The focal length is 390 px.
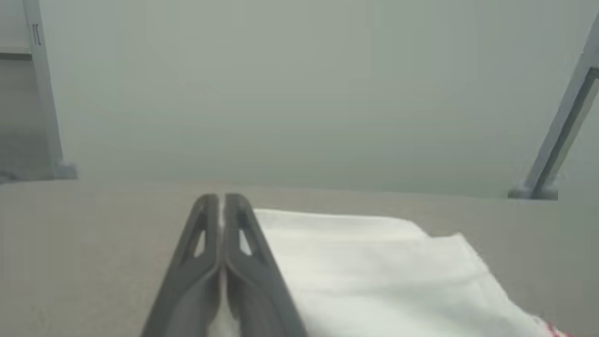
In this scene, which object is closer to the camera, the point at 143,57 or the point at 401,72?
the point at 143,57

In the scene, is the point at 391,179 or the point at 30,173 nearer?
the point at 391,179

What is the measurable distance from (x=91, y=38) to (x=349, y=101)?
0.470 meters

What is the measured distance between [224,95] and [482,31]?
0.455 m

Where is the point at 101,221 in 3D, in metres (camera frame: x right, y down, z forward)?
(-0.197, 0.053, 0.360)

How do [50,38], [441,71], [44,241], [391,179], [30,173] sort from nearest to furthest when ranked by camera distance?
[44,241]
[50,38]
[441,71]
[391,179]
[30,173]

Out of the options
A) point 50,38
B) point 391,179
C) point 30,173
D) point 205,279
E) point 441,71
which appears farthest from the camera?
point 30,173

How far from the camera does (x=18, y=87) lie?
6.022 ft

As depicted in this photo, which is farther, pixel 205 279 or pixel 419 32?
pixel 419 32

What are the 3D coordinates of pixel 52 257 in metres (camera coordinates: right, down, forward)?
(-0.213, 0.077, 0.303)

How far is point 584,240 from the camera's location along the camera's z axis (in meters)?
0.448

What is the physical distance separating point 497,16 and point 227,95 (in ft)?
1.563

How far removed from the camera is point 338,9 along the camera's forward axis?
66.5cm

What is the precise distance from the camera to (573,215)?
503mm

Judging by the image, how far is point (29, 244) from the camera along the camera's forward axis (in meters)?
0.316

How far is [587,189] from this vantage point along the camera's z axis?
0.912m

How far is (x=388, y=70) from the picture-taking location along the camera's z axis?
2.382 ft

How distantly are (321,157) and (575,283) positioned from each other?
47.6cm

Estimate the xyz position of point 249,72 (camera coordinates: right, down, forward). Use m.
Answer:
(-0.089, -0.170, 0.690)

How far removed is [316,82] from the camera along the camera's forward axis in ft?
2.347

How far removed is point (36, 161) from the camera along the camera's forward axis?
1.237 meters

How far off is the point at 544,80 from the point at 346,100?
359 millimetres

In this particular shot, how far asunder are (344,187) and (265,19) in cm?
36.7
